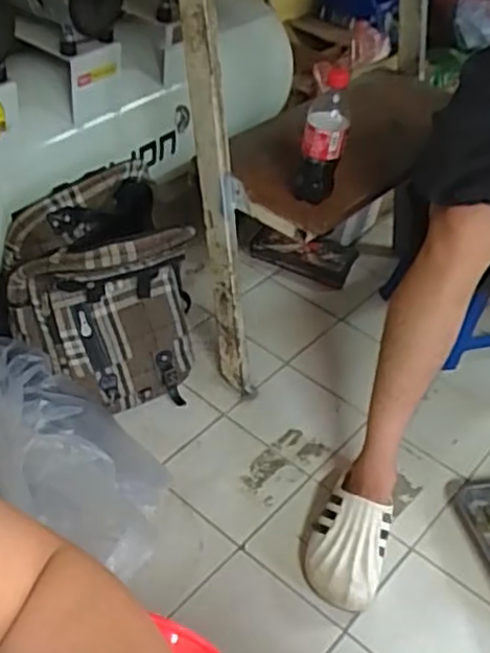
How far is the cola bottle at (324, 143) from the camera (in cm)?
106.2
